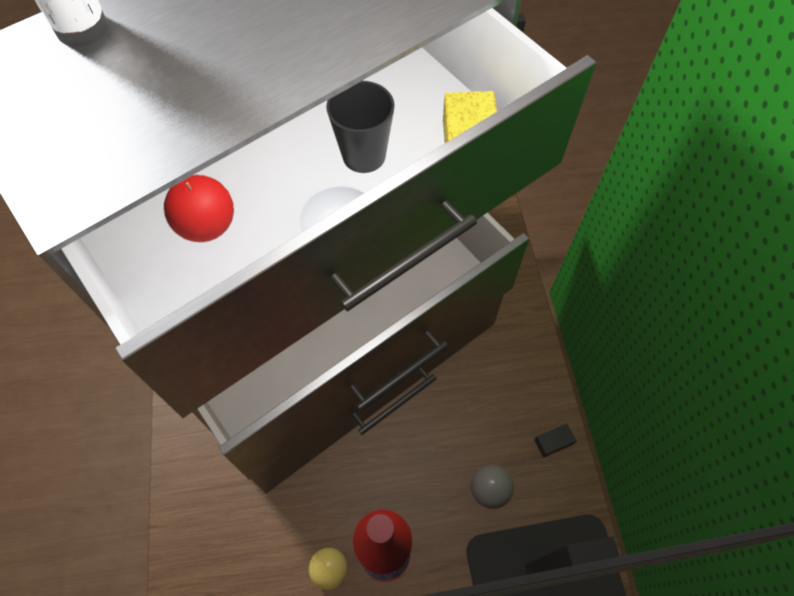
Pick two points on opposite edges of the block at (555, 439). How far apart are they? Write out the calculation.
Physical size ≈ 6.2 cm
Opposite edges: (538, 447), (572, 433)
Size in the image = √((572 − 538)² + (447 − 433)²) = 37 px
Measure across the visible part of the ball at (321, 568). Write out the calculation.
Physical size ≈ 5.5 cm
Opposite edges: (308, 568), (346, 568)
Size in the image = 346 − 308 = 38 px
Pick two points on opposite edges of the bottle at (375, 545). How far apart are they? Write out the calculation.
Physical size ≈ 7.3 cm
Opposite edges: (353, 545), (411, 545)
Size in the image = 411 − 353 = 58 px
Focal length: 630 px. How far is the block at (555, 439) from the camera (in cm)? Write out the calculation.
Distance from the camera = focal length × physical size / size in the image = 630 × 6.2 / 37 = 105.6 cm
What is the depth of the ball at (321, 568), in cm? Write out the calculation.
Distance from the camera = focal length × physical size / size in the image = 630 × 5.5 / 38 = 91.2 cm
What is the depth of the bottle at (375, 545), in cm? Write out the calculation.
Distance from the camera = focal length × physical size / size in the image = 630 × 7.3 / 58 = 79.3 cm
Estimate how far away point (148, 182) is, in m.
0.52
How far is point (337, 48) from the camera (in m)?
0.58
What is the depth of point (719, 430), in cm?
105.0
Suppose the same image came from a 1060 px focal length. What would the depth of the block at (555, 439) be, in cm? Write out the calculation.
Distance from the camera = focal length × physical size / size in the image = 1060 × 6.2 / 37 = 177.6 cm
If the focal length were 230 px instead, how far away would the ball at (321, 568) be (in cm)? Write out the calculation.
Distance from the camera = focal length × physical size / size in the image = 230 × 5.5 / 38 = 33.3 cm
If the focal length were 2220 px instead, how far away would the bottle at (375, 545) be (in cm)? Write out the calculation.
Distance from the camera = focal length × physical size / size in the image = 2220 × 7.3 / 58 = 279.4 cm
